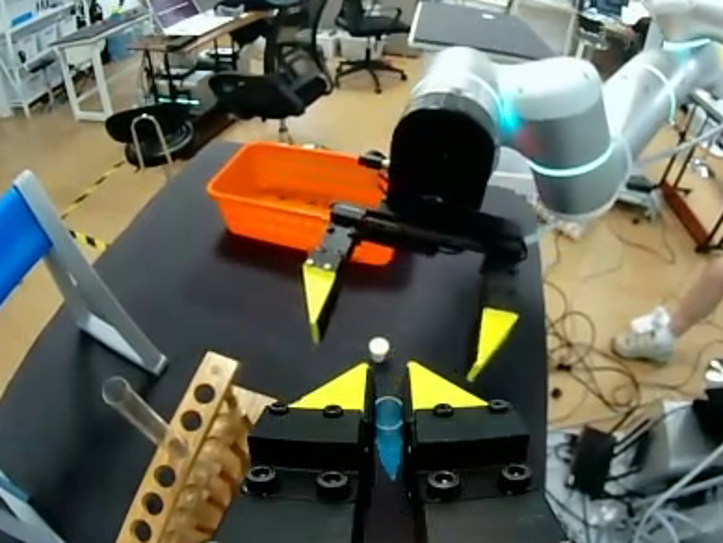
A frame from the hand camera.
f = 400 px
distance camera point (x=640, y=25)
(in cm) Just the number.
304.1

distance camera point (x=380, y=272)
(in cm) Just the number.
56.4

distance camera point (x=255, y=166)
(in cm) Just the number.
64.5

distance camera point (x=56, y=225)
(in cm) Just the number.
29.1

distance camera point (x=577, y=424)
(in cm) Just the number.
112.8

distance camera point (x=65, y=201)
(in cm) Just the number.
185.0

